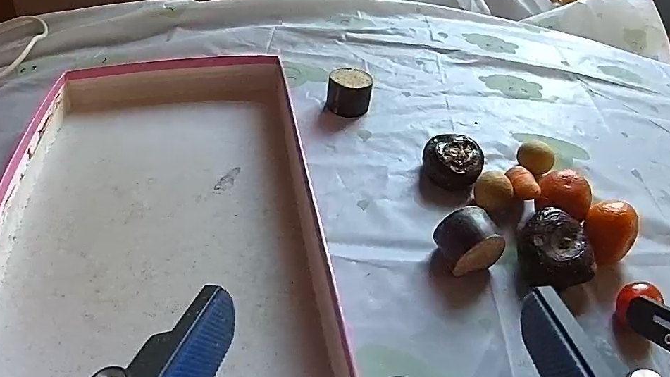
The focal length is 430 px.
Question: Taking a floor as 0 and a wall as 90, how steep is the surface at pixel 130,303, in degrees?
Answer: 1°

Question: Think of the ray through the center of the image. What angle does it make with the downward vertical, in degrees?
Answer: 46°

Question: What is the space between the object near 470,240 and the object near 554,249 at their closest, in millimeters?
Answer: 10 millimetres

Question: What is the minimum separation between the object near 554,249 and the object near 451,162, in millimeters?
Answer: 52 millimetres

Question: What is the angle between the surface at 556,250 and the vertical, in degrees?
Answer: 77°

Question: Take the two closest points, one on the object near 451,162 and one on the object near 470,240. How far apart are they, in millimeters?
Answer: 44 millimetres

